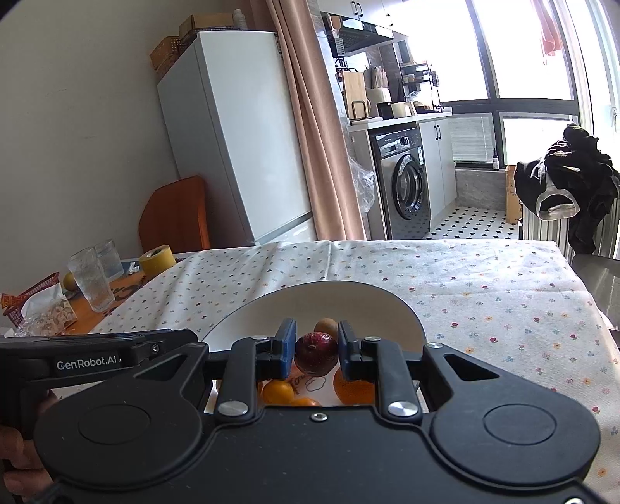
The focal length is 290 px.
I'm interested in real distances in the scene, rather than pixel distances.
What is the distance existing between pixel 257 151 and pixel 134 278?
2.216 feet

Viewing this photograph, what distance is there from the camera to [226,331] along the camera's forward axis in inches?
11.11

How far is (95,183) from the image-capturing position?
101.1cm

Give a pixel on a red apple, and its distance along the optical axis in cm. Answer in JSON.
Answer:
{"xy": [315, 354], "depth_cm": 11.5}

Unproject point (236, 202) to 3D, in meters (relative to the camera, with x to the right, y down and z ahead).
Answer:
(-0.310, -0.203, 1.050)

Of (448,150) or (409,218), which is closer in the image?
(409,218)

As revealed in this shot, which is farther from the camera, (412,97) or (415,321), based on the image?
(412,97)

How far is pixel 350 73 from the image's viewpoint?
142.3 centimetres

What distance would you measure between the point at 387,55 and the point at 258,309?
290.9 cm

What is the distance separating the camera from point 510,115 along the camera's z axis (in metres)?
1.874

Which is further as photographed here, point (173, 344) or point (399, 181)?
point (399, 181)

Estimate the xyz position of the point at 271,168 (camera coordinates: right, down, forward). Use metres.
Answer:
(-0.187, -0.347, 1.107)

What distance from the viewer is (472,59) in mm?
1865

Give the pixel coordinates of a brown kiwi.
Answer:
(327, 327)

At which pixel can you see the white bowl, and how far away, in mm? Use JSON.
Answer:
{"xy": [252, 314], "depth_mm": 304}

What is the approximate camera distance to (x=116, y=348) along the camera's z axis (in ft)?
0.355

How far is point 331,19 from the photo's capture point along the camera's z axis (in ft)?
4.140

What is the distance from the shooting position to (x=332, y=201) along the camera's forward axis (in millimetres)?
1268

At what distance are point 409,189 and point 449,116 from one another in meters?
1.148

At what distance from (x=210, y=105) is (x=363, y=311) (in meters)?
0.969
